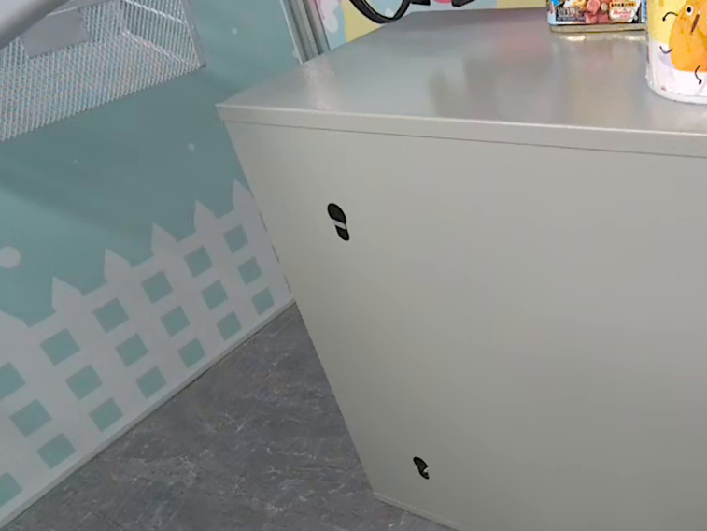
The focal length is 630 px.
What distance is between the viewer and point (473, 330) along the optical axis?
38.5 cm

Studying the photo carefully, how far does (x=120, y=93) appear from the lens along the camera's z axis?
0.692 metres

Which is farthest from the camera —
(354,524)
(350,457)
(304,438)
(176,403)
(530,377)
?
(176,403)

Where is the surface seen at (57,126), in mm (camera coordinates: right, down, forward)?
(-296, -135, 807)

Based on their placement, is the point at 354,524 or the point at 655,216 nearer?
the point at 655,216

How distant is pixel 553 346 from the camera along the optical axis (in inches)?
13.63

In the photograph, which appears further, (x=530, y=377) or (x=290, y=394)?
(x=290, y=394)

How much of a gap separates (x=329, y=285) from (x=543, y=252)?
0.182 metres

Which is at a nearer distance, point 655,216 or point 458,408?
point 655,216

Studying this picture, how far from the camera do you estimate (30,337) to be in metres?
0.816

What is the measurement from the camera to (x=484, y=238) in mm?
340

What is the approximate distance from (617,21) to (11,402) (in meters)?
0.737

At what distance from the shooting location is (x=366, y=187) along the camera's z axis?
38.2 centimetres

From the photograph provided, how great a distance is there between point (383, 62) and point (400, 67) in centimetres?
2.3

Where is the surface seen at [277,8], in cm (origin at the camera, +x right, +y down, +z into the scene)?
(-8.8, -32.6, 95.4)

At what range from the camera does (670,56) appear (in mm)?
262

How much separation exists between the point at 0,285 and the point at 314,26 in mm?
483

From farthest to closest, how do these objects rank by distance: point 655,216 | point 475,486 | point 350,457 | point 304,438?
1. point 304,438
2. point 350,457
3. point 475,486
4. point 655,216

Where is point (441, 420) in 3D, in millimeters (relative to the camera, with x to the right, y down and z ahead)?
(65, 107, 460)

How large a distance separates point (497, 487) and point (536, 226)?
23.0 centimetres

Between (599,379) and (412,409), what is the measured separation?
175 millimetres

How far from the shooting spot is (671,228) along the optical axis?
0.260 metres

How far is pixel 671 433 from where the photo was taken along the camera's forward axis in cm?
31.7
